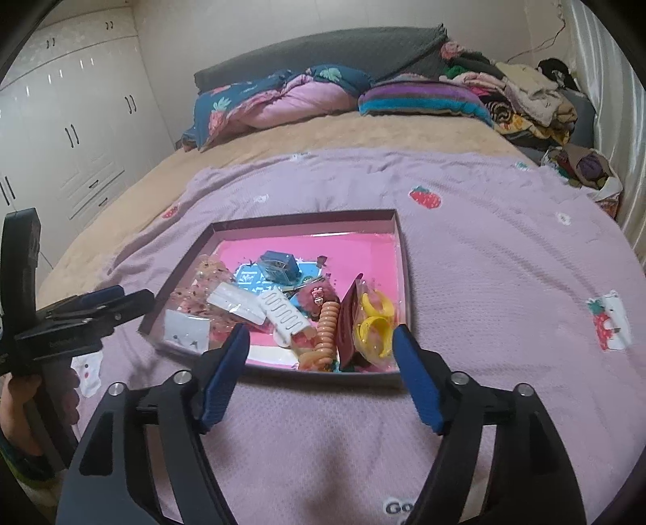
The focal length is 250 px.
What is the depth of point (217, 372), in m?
0.08
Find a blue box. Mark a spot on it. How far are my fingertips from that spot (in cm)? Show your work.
Where the fingertips would meet: pixel (323, 333), depth ≈ 12.9 cm
Blue box: pixel (277, 263), depth ≈ 29.0 cm
Forward = object depth - fingertip depth = 29.0 - 12.9 = 16.1 cm
Right of the fingertips ≈ -5.3 cm
Down from the fingertips ≈ -3.9 cm
Distance = √(forward² + right² + down²) = √(16.1² + (-5.3)² + (-3.9)²) = 17.4 cm
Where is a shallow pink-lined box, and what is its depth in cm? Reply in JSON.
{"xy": [401, 259], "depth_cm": 26.7}
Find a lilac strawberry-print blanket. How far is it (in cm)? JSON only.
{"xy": [505, 263], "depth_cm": 24.8}
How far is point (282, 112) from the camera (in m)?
1.06
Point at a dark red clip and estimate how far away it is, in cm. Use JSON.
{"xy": [349, 319], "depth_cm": 21.4}
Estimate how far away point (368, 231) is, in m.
0.35
